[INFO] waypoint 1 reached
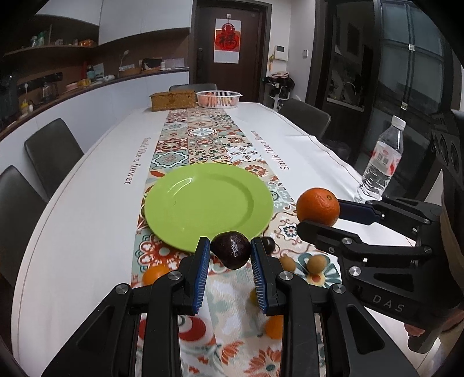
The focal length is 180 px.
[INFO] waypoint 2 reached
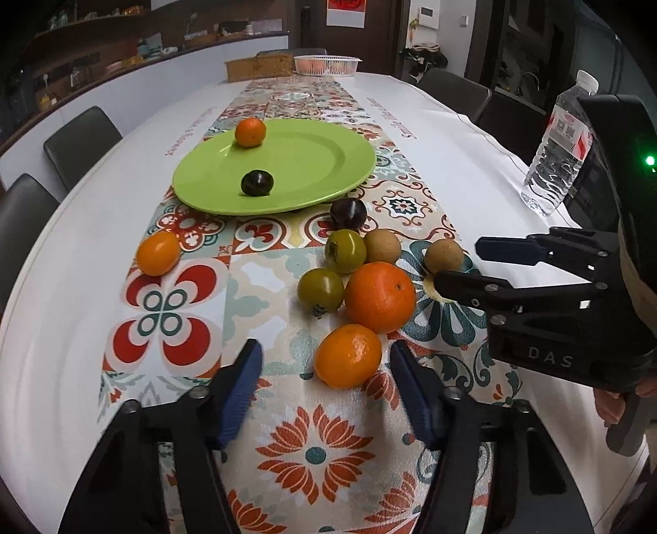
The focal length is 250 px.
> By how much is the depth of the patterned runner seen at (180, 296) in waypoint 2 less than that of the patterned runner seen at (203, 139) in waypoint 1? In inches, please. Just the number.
15.2
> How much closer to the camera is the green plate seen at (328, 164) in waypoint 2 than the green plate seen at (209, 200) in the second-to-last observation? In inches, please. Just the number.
2.6
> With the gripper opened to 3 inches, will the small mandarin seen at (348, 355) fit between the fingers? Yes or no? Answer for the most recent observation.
Yes
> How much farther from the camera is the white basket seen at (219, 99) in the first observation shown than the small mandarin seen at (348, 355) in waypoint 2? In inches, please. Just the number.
30.3
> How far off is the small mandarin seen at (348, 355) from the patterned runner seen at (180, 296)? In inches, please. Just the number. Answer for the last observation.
4.9
